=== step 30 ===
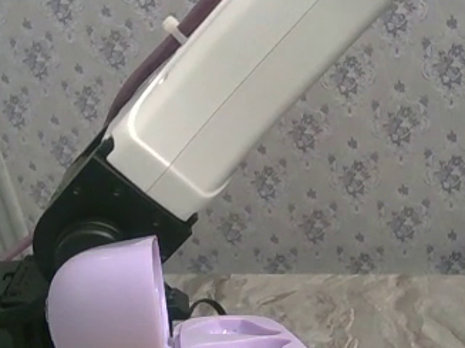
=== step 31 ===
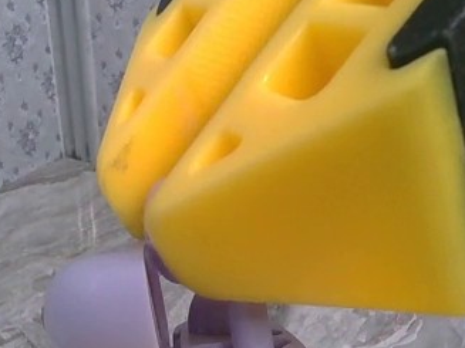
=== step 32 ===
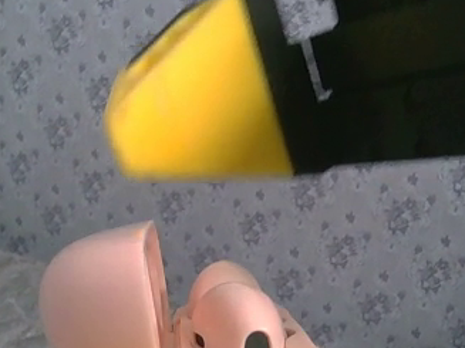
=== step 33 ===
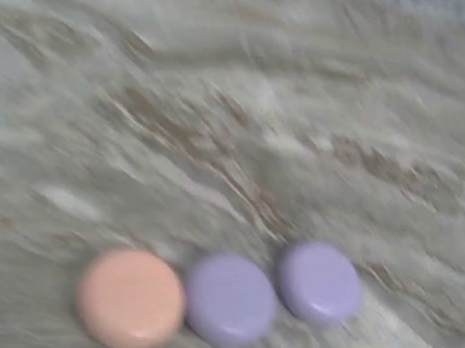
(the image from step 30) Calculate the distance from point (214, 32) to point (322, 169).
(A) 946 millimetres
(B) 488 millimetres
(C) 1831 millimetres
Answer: B
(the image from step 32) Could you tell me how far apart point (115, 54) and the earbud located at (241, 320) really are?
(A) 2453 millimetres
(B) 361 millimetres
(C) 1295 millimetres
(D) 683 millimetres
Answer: D
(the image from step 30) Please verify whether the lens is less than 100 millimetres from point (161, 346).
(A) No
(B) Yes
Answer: B
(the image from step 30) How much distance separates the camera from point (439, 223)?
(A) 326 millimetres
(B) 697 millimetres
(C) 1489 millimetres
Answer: B
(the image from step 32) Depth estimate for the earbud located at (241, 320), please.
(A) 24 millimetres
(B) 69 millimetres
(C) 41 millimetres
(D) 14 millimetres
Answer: B
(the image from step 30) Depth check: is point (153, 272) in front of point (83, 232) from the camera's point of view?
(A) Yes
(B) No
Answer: A
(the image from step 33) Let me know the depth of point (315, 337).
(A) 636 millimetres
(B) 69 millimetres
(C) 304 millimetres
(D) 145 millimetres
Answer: C
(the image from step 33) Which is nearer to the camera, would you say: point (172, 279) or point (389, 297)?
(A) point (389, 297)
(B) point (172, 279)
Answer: B
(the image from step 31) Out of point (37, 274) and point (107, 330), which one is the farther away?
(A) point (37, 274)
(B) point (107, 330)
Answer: A
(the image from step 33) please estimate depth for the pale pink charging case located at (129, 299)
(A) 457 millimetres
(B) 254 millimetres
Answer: B
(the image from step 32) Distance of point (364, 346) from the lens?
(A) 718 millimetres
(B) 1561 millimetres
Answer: A
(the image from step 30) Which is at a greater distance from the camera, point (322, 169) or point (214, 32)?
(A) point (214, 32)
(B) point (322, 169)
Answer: B
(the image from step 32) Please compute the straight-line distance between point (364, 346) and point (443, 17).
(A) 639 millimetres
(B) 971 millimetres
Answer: A
